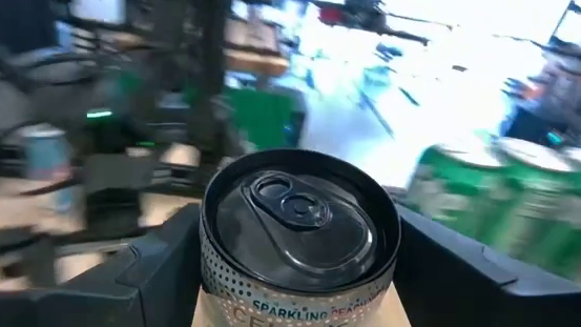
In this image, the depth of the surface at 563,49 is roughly 349 cm.
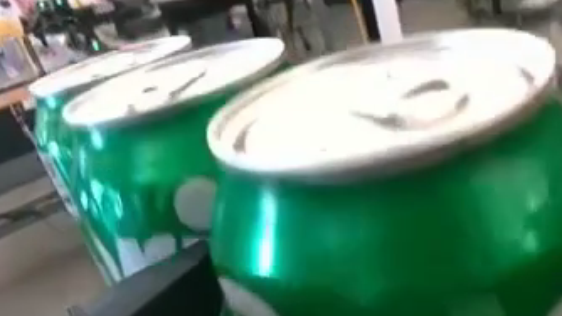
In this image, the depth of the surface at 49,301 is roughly 242 cm.
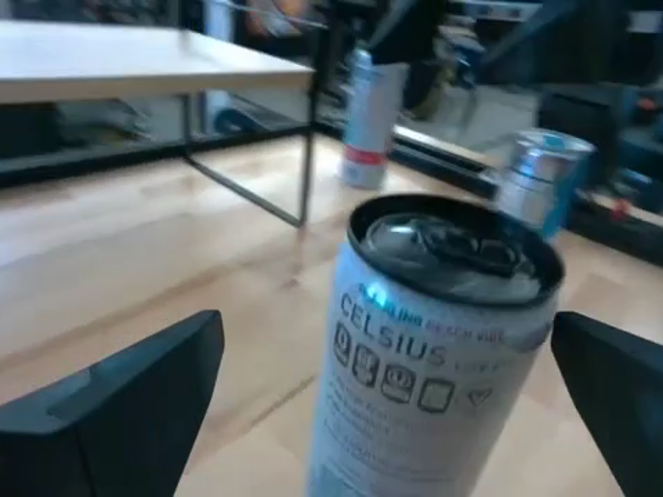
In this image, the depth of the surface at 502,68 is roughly 21 cm.
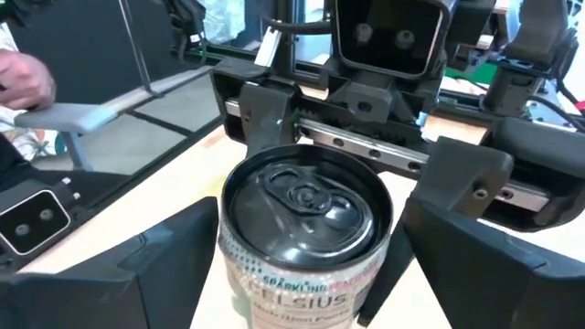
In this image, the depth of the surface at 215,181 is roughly 34 cm.
